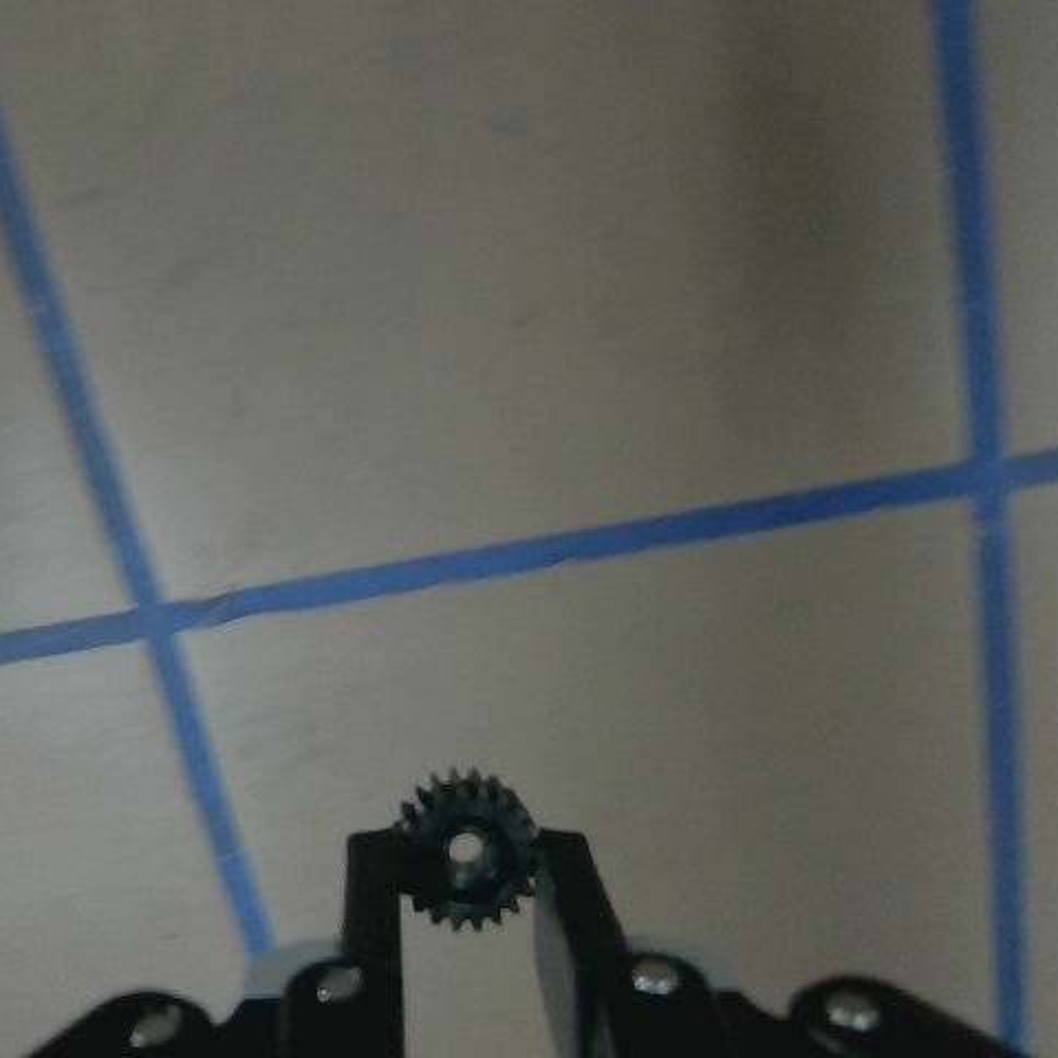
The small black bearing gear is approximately 2.0 cm in width.
